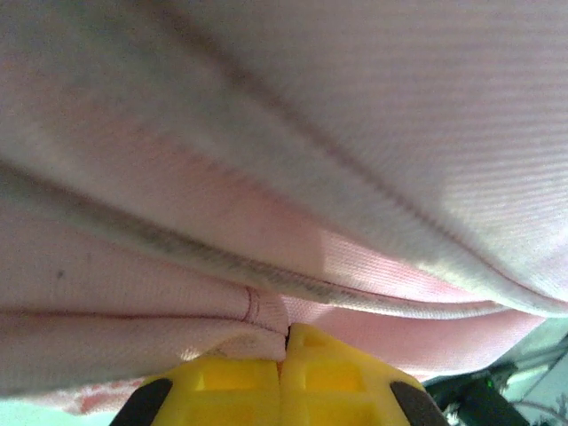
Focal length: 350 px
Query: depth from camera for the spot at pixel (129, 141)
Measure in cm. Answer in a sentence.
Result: The distance between the lens and the spot at pixel (129, 141) is 7.0 centimeters.
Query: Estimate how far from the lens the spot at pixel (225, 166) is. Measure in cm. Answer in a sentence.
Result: The camera is separated from the spot at pixel (225, 166) by 7.6 centimeters.
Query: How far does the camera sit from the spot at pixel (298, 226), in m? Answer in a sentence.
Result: Relative to the camera, the spot at pixel (298, 226) sits at a depth of 0.089 meters.
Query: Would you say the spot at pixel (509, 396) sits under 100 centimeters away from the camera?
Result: yes
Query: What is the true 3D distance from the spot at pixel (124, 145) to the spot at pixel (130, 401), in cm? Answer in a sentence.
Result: distance from the spot at pixel (124, 145) to the spot at pixel (130, 401) is roughly 4.7 centimeters
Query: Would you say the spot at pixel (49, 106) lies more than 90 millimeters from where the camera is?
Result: no
